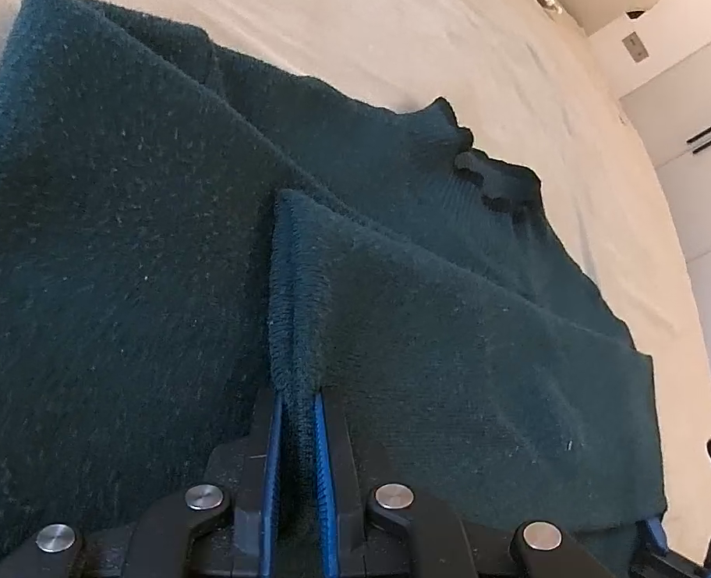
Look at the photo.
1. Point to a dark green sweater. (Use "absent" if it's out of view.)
(125, 260)
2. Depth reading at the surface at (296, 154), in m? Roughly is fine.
0.20 meters
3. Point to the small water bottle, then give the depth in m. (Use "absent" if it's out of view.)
absent
